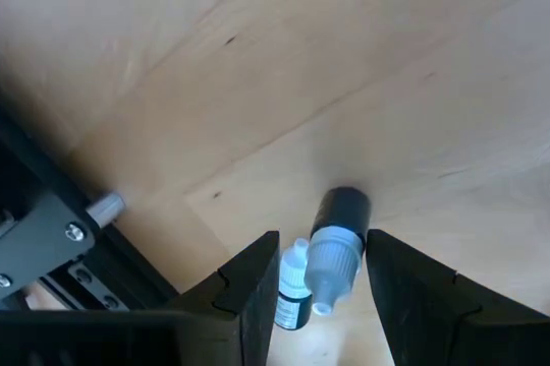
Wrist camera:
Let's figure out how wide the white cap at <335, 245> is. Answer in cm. 1.5
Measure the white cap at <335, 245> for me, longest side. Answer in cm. 2.8
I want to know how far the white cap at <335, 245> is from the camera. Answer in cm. 10.5
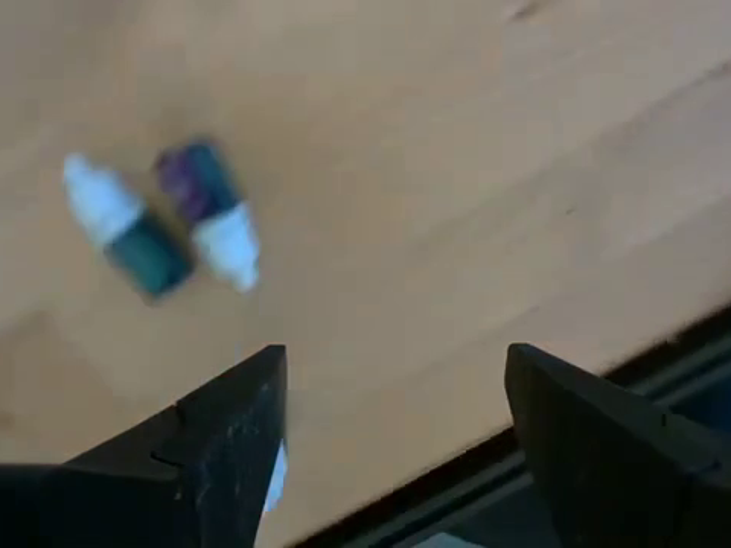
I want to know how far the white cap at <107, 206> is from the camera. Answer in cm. 16.0
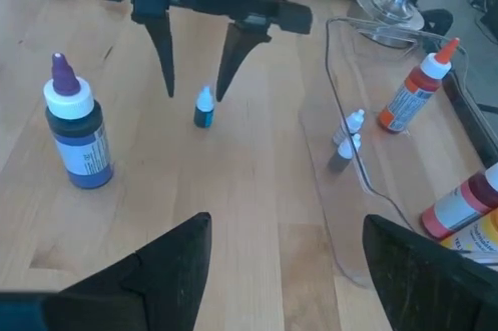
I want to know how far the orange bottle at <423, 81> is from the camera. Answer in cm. 33.3
